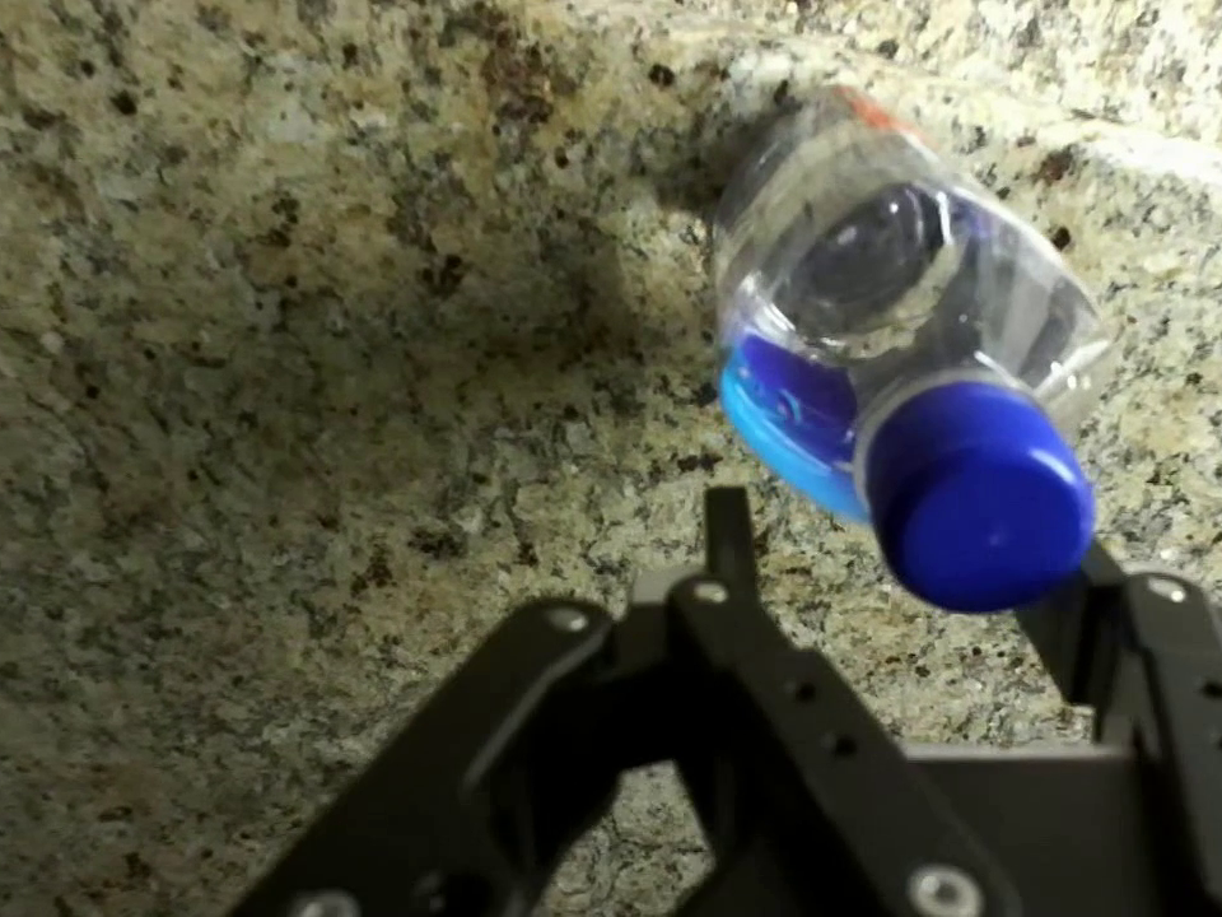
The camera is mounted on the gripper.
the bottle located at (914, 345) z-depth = 0.157 meters.
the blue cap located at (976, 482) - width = 0.028 meters.
